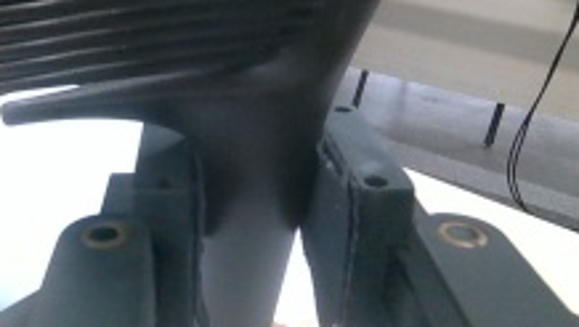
**Question:** When you look at this picture and think about how far things are from the camera, which would you say is nearer, the spot at pixel (415, 41) or the spot at pixel (394, 115)?
**Answer:** The spot at pixel (415, 41).

**Question:** Of the spot at pixel (492, 163) and the spot at pixel (83, 99), which has the smaller depth?
**Answer:** The spot at pixel (83, 99).

**Question:** Tell me how far into the scene the spot at pixel (545, 144) sits, measured from the camera. Round it.
**Answer:** About 1.7 m.

**Question:** What distance is there between the spot at pixel (492, 163) and the spot at pixel (420, 112)? Round it.
**Answer:** About 0.3 m.

**Question:** Tell me the distance from the viewpoint to the spot at pixel (420, 112). Round it.
**Answer:** About 1.9 m.

**Question:** What distance is the spot at pixel (444, 43) from the camera at? Round it.
**Answer:** About 1.5 m.

**Question:** What is the direct line distance between the spot at pixel (545, 144) and the spot at pixel (83, 99)? Round it.
**Answer:** About 1.8 m.

